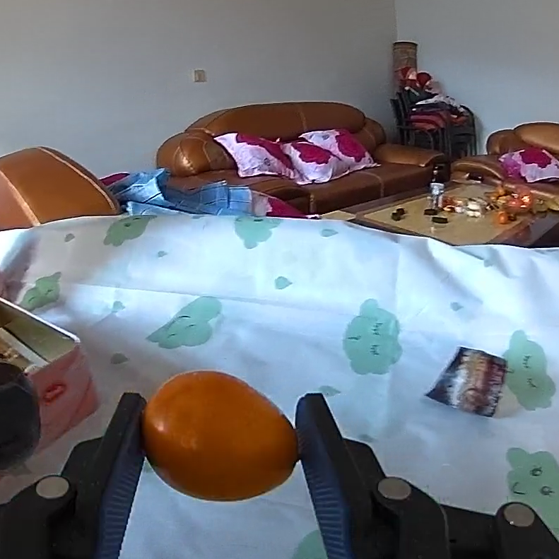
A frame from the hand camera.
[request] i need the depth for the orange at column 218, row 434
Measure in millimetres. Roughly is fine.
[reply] 99 millimetres
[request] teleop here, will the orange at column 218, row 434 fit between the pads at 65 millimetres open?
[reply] yes
